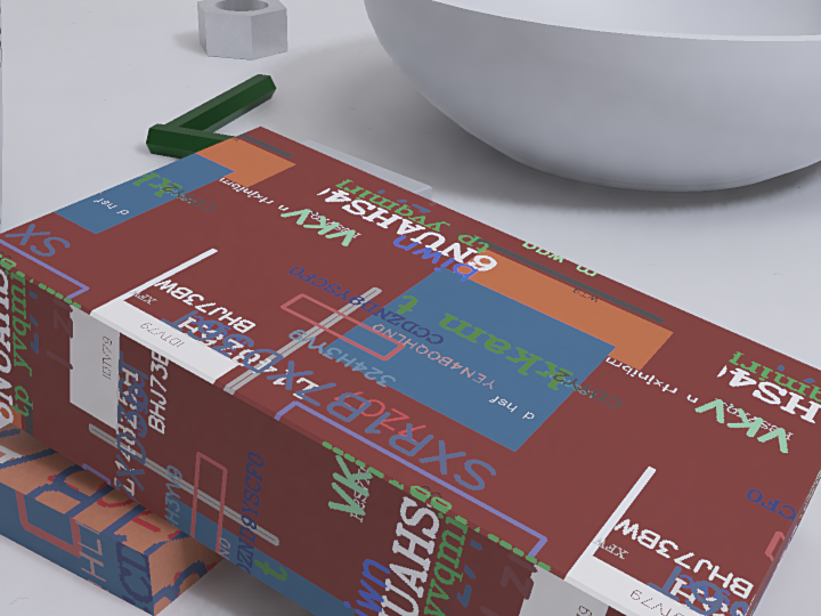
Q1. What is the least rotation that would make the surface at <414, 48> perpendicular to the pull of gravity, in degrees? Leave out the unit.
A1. 70

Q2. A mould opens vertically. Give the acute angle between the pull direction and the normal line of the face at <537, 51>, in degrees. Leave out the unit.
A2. 83

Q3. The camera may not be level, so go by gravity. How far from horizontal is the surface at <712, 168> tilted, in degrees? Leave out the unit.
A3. 41

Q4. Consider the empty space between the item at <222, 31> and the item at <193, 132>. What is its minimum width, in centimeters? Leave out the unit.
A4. 5

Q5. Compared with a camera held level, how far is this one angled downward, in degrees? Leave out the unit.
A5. 28

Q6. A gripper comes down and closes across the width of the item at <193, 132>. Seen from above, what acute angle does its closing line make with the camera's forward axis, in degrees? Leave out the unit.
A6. 69

